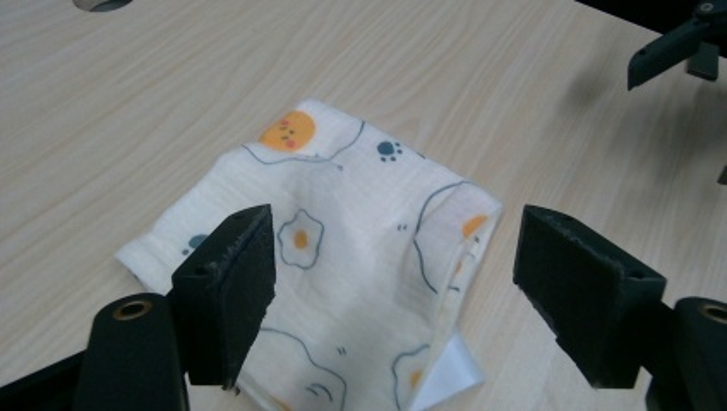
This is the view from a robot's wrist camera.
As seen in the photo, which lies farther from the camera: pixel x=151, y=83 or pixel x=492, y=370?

pixel x=151, y=83

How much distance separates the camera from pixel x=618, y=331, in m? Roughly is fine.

0.07 metres

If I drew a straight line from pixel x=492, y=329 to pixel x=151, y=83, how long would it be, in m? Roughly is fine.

0.27 metres

